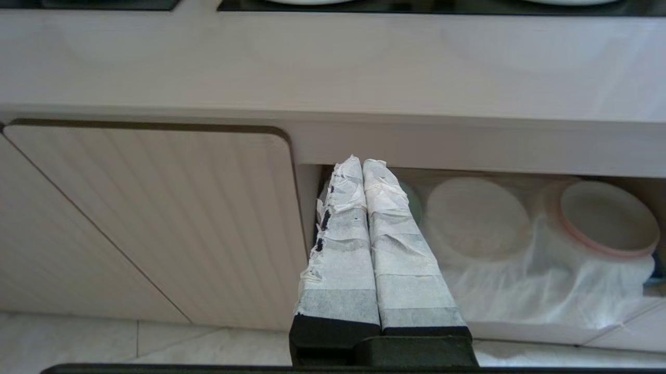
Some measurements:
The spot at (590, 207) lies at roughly 32.3 in from the camera.
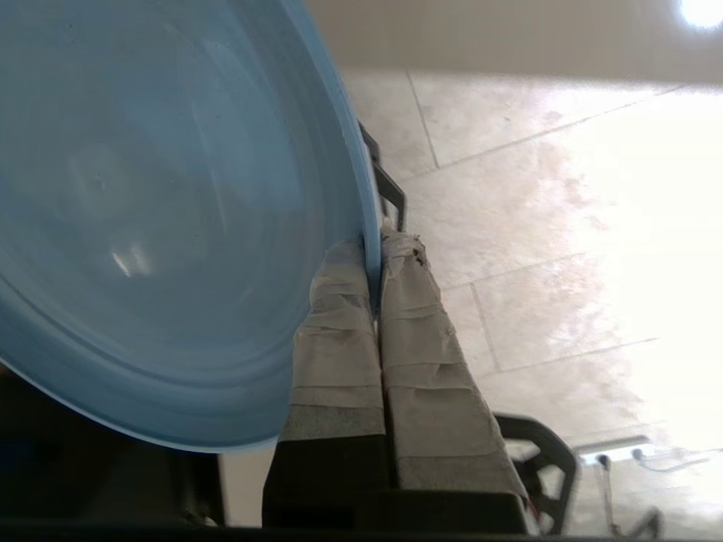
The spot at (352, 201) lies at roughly 5.4 in from the camera.
